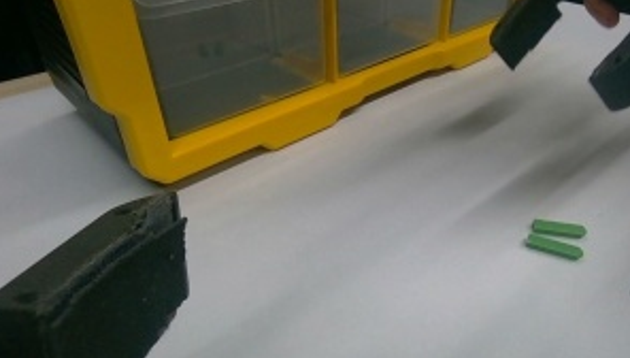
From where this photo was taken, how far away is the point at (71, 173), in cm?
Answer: 28.5 centimeters.
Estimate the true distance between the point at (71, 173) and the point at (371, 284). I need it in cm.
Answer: 19.1 centimeters.
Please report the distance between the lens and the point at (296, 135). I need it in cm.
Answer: 30.1 centimeters.
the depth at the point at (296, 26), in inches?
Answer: 11.0 inches.
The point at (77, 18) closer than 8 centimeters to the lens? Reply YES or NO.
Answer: NO.
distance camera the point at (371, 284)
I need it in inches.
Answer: 8.0 inches.
